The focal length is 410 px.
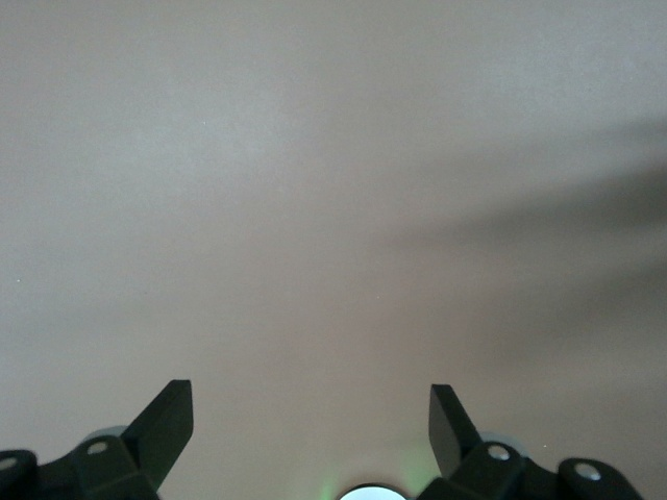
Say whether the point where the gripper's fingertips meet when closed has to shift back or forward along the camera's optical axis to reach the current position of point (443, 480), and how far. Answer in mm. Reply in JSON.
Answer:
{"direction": "back", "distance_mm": 77}

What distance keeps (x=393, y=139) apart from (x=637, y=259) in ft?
1.30

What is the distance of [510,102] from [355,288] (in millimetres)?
329

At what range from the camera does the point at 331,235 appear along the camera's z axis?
583 mm

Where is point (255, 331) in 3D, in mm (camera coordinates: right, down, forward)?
(-125, 120, 625)

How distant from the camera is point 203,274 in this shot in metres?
0.60

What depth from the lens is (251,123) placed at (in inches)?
21.51

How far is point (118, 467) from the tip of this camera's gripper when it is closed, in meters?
0.08

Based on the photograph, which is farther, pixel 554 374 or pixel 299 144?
pixel 554 374

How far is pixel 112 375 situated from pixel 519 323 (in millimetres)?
651

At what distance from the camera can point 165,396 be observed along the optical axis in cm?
13.5

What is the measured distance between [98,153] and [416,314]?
0.51 m

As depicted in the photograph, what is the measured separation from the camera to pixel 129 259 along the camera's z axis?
1.972ft

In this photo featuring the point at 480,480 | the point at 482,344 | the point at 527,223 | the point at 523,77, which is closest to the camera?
the point at 480,480

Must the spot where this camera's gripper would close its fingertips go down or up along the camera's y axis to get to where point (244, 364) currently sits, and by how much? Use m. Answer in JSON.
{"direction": "down", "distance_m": 0.112}

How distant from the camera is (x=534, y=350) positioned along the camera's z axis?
619 millimetres

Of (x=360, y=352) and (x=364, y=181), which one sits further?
(x=360, y=352)

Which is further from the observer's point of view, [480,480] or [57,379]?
[57,379]

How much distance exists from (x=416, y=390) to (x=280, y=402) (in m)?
0.22

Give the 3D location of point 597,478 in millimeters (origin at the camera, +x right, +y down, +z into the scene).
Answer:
(61, 52, 93)

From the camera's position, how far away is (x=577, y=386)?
2.075ft

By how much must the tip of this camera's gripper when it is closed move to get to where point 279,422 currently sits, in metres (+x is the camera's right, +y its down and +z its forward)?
(-0.084, 0.216, 0.502)

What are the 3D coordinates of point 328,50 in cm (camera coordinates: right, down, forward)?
(-1.0, -26.4, 52.0)

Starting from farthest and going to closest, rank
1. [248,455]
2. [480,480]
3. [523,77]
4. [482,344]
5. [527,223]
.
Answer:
[248,455], [482,344], [527,223], [523,77], [480,480]

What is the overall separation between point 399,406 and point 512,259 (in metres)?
0.29

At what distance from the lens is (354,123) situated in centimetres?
54.2

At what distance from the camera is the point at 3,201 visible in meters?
0.58
